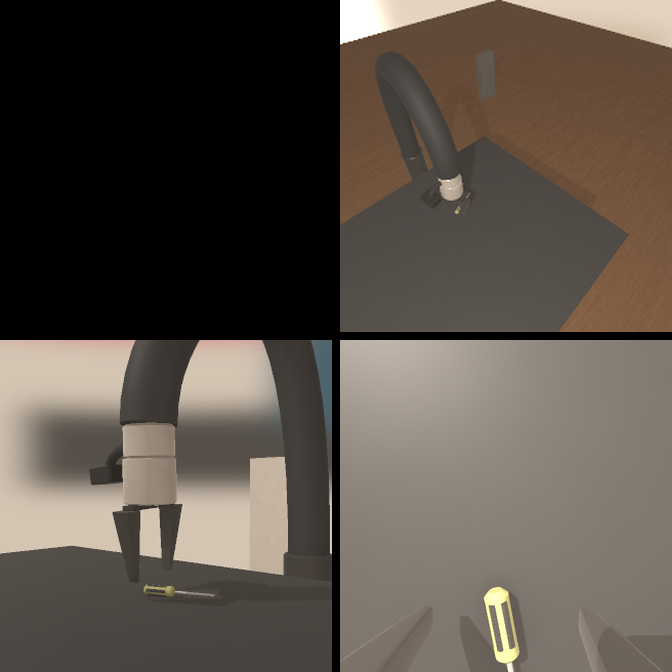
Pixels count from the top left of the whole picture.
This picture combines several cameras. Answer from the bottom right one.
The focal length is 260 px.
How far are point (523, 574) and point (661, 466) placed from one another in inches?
3.90

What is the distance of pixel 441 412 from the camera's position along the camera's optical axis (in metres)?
0.140

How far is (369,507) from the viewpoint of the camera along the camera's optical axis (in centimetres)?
14.7

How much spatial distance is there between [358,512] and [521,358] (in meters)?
0.120

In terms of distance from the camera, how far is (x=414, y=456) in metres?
0.143

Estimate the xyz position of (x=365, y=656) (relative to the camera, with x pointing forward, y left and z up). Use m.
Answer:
(0.091, 0.047, -0.051)

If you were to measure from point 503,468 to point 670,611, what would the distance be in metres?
0.131

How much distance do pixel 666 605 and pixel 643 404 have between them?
11.8 centimetres

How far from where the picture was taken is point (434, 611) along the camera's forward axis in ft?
0.502

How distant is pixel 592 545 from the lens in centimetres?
14.6

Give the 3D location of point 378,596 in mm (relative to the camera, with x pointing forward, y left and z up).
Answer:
(153, 72, -51)

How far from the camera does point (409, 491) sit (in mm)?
145

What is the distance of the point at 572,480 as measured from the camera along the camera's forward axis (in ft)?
0.466

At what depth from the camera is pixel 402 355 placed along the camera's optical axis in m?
0.137
